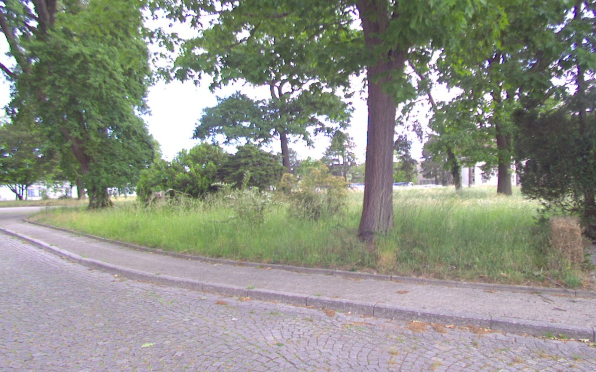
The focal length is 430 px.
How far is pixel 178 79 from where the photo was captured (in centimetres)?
699

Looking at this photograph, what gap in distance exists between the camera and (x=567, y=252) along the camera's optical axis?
634 centimetres

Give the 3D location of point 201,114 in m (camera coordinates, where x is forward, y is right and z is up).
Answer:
(28.39, -6.24, 4.51)

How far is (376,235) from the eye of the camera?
27.8 feet

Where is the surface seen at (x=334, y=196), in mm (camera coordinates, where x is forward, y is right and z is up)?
(13424, 1137, -322)

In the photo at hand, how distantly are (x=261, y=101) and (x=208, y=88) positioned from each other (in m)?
23.5

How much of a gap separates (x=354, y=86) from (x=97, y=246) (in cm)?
800

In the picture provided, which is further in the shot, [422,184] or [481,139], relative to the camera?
[481,139]

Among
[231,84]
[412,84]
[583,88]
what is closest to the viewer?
[412,84]

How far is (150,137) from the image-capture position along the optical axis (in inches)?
1250

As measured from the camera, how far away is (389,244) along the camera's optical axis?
7310 mm

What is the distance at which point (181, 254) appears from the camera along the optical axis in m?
9.57

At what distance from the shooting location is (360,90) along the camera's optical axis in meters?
10.1

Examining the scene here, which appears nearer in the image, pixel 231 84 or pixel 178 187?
pixel 231 84

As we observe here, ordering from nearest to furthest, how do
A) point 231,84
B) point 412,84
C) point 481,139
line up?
point 412,84 → point 231,84 → point 481,139

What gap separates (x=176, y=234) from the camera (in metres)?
11.2

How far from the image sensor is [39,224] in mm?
19871

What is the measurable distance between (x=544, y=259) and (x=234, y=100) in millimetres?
22180

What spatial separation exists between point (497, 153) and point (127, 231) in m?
30.8

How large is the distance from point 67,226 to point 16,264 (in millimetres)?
6852

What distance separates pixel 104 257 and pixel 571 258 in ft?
30.8

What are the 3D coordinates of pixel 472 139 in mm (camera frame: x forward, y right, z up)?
(31862, 13096, 3417)

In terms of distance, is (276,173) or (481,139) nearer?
(276,173)
